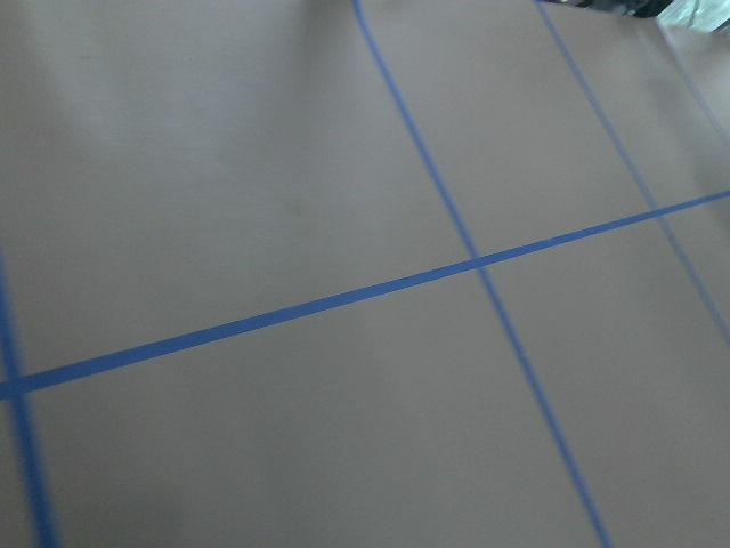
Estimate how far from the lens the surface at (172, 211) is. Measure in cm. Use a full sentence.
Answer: The z-distance from the camera to the surface at (172, 211) is 40.0cm.
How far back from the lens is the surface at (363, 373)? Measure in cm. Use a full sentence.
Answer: From the viewpoint of this photo, the surface at (363, 373) is 42.3cm away.
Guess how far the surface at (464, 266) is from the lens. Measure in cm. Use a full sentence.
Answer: In camera coordinates, the surface at (464, 266) has a depth of 53.0cm.
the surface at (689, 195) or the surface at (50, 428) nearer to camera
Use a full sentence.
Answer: Checking the surface at (689, 195) against the surface at (50, 428), the one with less depth is the surface at (50, 428).
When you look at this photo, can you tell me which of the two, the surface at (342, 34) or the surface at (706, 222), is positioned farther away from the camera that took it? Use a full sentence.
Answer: Of the two, the surface at (342, 34) and the surface at (706, 222), the farther is the surface at (706, 222).
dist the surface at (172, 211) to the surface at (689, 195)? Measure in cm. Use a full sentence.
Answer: Measured point to point, the surface at (172, 211) and the surface at (689, 195) are 80.2cm apart.
